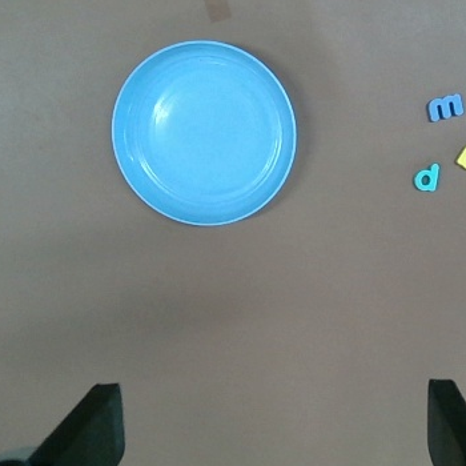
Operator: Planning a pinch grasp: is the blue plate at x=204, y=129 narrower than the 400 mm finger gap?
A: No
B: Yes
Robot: B
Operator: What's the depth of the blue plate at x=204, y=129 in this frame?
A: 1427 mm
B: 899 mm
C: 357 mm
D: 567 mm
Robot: D
